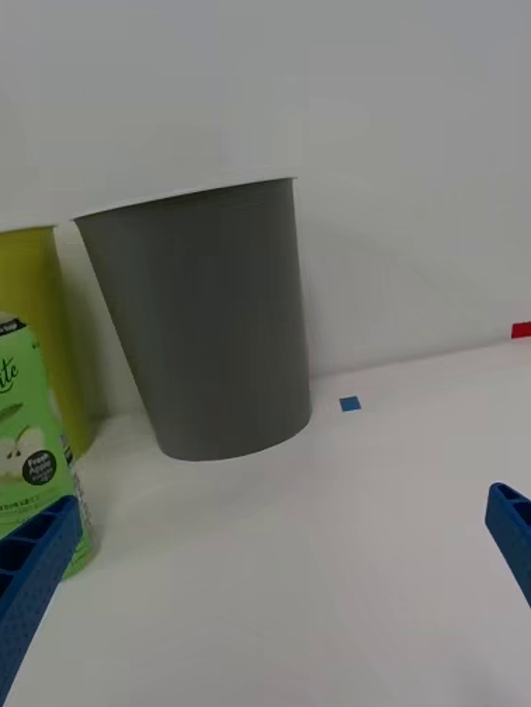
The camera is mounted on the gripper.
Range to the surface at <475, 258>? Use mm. 640 millimeters
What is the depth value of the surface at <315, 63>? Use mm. 571 millimeters
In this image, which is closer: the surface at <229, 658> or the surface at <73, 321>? The surface at <229, 658>
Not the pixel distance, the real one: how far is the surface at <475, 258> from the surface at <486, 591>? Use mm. 450 millimeters
